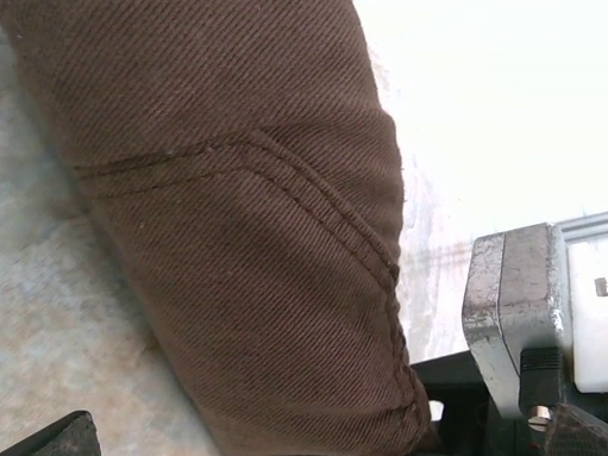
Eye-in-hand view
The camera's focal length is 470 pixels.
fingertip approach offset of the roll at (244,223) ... 0.047 meters
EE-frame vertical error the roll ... up 0.028 meters
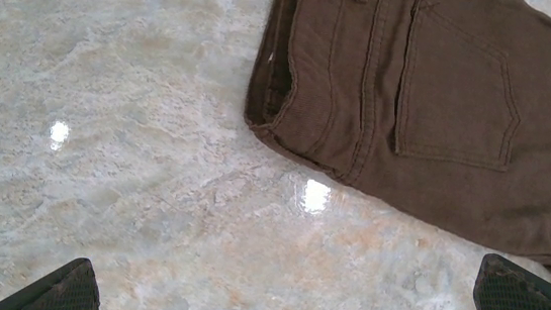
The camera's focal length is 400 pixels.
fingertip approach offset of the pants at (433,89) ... 0.222 meters
